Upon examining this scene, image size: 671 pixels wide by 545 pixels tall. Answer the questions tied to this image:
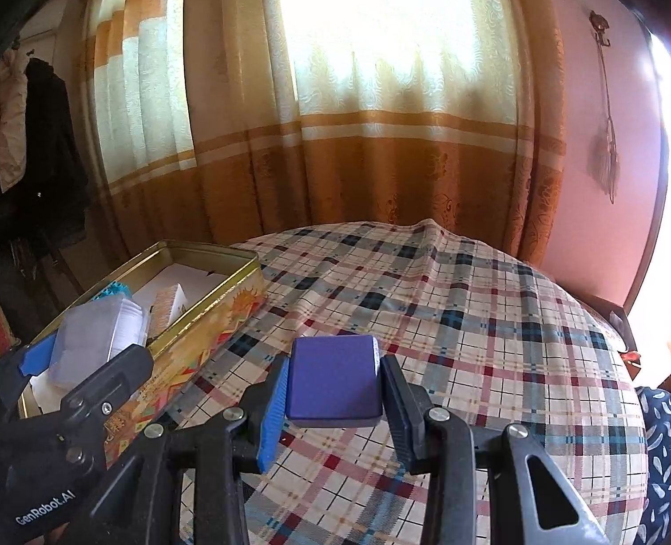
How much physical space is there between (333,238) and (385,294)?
0.141 m

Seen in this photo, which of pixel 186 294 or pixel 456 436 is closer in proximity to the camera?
pixel 456 436

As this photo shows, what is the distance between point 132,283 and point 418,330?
0.361 metres

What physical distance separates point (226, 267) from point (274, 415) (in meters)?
0.258

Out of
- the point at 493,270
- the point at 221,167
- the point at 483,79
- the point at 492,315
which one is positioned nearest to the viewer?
the point at 492,315

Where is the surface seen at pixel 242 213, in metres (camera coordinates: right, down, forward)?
(-0.274, -0.178, 0.761)

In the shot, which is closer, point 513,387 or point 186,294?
point 513,387

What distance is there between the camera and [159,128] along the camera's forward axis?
767 millimetres

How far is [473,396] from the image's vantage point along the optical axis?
16.4 cm

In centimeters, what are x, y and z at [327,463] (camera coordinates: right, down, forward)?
(-0.5, 11.6, 13.7)

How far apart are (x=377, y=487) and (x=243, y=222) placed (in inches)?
30.40

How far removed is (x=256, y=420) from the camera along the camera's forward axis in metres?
0.070

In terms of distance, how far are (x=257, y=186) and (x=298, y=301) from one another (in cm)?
57.9

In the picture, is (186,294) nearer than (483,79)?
Yes

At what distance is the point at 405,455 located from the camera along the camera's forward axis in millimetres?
63

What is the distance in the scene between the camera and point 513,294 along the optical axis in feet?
0.807

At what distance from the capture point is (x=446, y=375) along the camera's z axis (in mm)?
185

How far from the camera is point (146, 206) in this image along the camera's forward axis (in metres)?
0.983

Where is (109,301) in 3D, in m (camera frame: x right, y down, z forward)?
(-0.122, 0.013, 0.109)

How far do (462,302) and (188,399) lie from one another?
10.60 inches

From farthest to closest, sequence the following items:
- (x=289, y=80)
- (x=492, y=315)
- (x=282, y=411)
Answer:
(x=289, y=80) > (x=492, y=315) > (x=282, y=411)

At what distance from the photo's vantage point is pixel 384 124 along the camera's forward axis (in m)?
0.546

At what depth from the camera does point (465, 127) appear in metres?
0.520
